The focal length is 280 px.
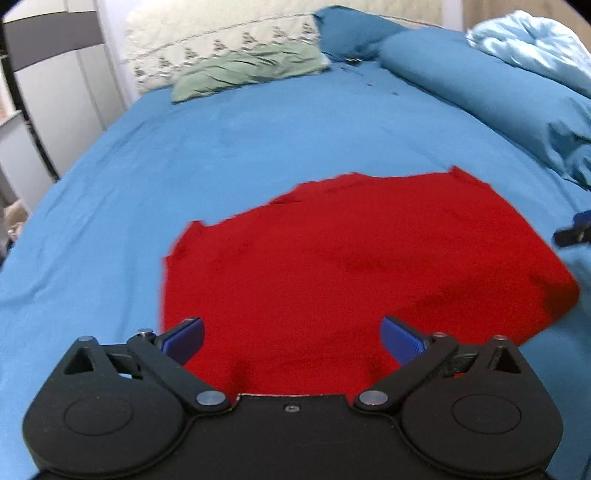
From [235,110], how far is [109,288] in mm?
587

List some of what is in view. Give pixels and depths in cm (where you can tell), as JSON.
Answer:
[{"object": "patterned cream headboard cushion", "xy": [222, 44], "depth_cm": 102.2}, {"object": "white wardrobe", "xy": [55, 85]}, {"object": "small red knit garment", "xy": [355, 255], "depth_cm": 27.9}, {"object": "blue bed sheet", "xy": [229, 148], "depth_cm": 49.5}, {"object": "green pillow", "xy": [248, 72], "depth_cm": 86.5}, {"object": "pale blue quilt", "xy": [532, 44]}]

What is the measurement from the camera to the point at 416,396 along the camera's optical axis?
0.191 feet

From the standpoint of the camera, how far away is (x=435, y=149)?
1.371 ft

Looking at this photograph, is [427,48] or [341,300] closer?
[341,300]

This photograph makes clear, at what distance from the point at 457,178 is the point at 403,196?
11.3 cm

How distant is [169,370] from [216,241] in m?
0.258

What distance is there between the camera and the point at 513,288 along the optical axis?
0.721 ft

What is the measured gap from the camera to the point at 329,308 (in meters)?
0.241

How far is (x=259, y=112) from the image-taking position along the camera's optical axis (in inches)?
24.54

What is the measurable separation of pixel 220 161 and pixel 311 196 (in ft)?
0.689

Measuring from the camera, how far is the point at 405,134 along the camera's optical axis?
0.466 m

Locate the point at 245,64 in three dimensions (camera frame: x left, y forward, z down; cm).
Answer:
(18.9, 85.7, -74.0)

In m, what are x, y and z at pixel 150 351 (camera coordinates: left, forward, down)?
(0.049, 0.081, 0.033)

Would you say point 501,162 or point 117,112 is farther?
point 117,112

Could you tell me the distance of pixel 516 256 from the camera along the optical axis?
24.4cm

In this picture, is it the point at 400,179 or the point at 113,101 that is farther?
the point at 113,101

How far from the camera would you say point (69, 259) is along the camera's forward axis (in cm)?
33.3
